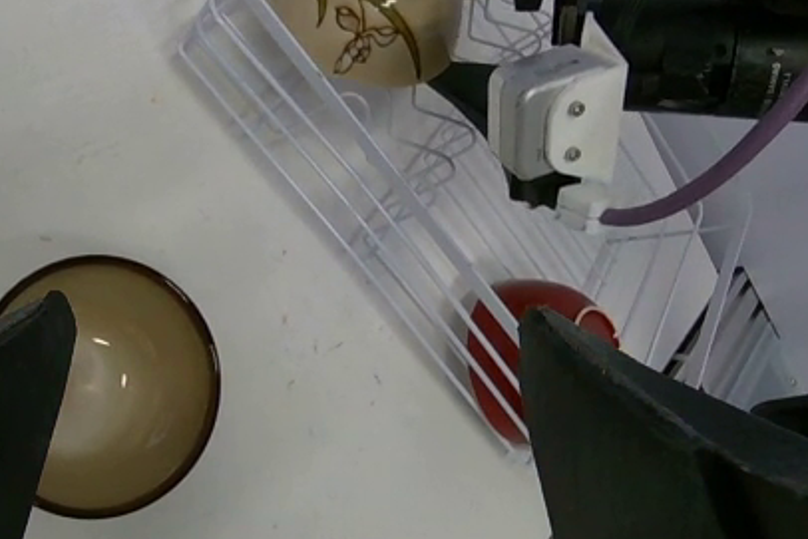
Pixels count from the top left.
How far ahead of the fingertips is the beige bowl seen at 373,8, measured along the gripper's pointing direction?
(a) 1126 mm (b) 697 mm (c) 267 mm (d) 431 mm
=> (c)
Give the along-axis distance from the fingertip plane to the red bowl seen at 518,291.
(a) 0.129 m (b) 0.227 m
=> (b)
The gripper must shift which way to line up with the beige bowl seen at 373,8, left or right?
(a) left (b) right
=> (b)
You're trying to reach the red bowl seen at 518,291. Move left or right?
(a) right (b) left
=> (a)
